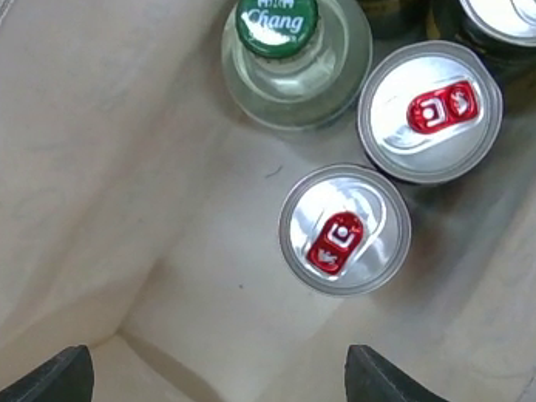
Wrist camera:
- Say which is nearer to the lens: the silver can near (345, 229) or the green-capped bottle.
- Should be the green-capped bottle.
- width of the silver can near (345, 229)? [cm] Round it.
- 5 centimeters, roughly.
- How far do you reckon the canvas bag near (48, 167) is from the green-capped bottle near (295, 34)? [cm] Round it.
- They're about 10 centimeters apart.
